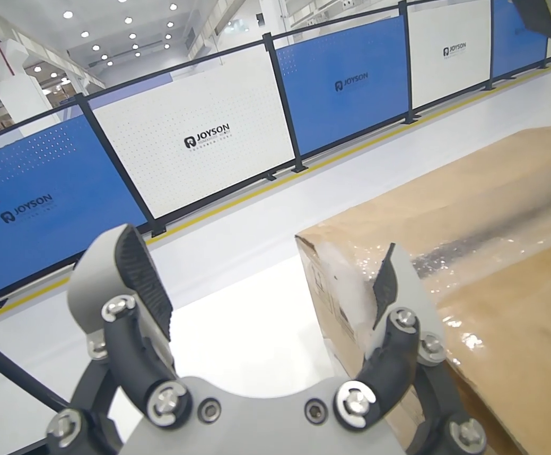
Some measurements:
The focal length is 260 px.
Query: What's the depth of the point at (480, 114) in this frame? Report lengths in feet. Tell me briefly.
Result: The scene depth at the point at (480, 114) is 8.4 feet.
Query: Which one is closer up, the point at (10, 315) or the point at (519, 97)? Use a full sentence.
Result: In this photo, of the point at (10, 315) and the point at (519, 97), the one closer to the camera is the point at (10, 315).
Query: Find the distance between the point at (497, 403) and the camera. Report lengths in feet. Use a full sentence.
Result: Measured from the camera, the point at (497, 403) is 0.3 feet away.
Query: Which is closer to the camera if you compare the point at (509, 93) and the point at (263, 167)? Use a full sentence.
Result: Comparing how far the point at (509, 93) and the point at (263, 167) are from the camera, the nearer is the point at (263, 167).
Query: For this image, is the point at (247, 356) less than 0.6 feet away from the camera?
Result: nope
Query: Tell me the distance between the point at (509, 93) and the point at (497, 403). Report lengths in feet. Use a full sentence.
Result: The actual distance between the point at (509, 93) and the point at (497, 403) is close to 13.8 feet.
